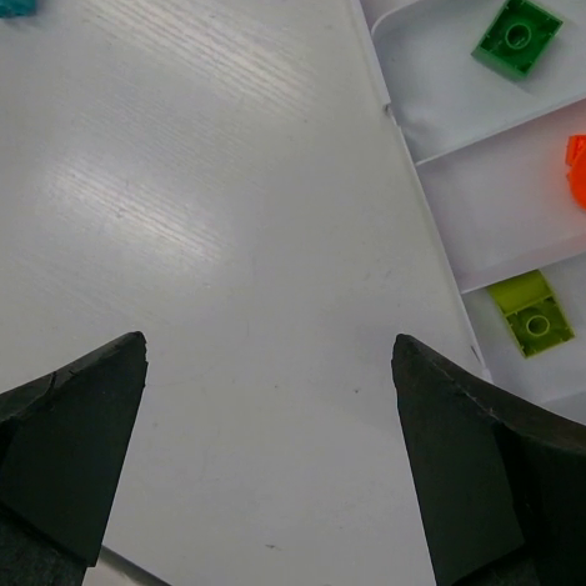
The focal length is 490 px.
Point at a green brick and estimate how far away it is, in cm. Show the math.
Position in the image: (526, 299)
Edges: (514, 278), (549, 347)
Apparent size = √((549 − 514)² + (347 − 278)²) = 77 px
Physical size ≈ 4.7 cm
Distance = focal length × physical size / apparent size = 490 × 4.7 / 77 = 29.9 cm
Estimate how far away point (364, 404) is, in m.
0.354
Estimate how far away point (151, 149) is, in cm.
33.6
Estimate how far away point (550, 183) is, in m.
0.295
